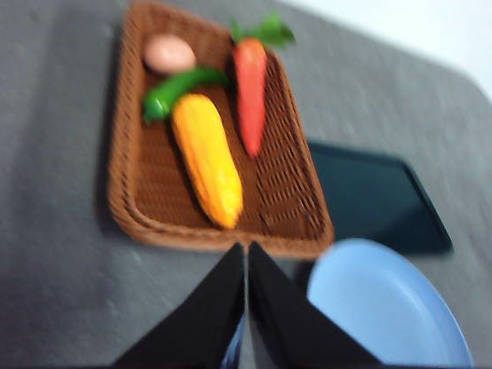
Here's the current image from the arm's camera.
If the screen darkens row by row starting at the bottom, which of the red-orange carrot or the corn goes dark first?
the corn
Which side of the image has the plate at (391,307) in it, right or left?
right
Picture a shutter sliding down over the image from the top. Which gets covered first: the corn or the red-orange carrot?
the red-orange carrot
